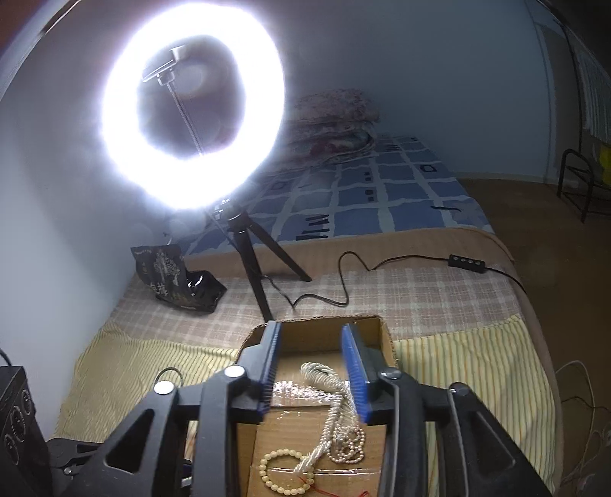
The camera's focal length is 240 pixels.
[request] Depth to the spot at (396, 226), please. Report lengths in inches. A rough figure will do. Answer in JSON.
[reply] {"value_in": 20}
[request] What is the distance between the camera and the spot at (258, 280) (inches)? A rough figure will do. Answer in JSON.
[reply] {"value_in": 14}
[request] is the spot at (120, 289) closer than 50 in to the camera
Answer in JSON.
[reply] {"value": true}
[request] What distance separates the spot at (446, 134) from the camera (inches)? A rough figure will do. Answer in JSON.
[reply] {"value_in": 44}
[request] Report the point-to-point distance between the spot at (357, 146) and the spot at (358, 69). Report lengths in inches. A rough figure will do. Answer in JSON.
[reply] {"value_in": 24}
